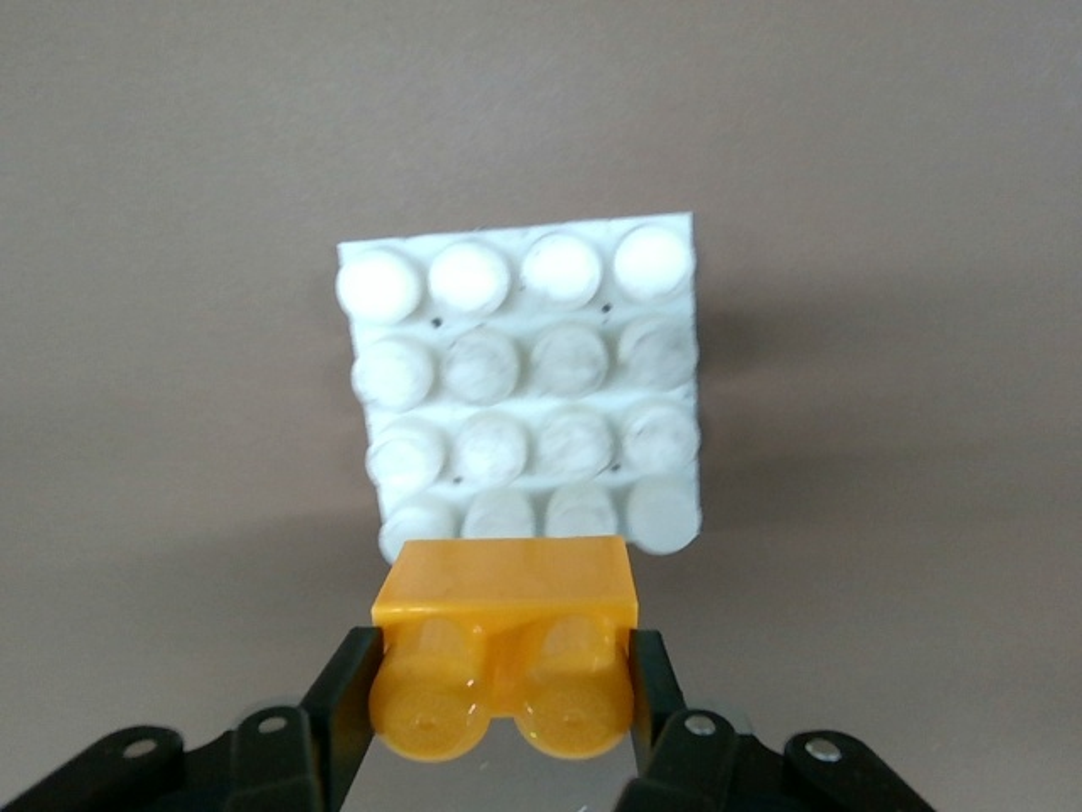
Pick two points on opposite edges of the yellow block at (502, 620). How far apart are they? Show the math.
True size ≈ 4.6 cm
Endpoints: (502, 540), (504, 717)
Apparent size = √((504 − 502)² + (717 − 540)²) = 177 px
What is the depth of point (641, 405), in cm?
24.0
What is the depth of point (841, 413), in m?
0.261
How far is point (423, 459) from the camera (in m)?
0.247
